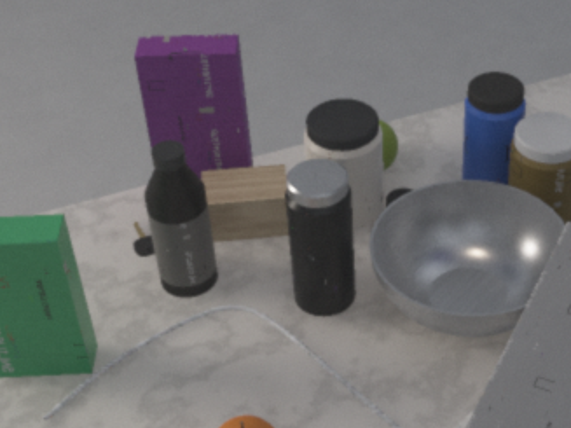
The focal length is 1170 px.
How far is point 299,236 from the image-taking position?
41.52 inches

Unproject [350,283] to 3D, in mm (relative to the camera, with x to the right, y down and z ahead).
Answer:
(61, 66, 1102)

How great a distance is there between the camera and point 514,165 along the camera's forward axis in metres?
1.156

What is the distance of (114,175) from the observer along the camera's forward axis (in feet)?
7.839

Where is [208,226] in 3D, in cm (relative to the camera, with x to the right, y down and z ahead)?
(-7.3, 1.2, 112.1)

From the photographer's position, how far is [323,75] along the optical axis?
102.80 inches

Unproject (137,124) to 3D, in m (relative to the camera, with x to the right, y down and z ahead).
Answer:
(-0.314, -0.189, 2.516)

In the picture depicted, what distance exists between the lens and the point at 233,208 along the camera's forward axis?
3.886ft

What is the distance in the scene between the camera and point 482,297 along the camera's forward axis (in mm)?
1118

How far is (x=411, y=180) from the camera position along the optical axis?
1.266 m

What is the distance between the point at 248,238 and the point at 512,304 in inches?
11.10

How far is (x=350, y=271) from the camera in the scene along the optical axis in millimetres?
1092

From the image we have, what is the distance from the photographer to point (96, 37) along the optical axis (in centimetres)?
279.2
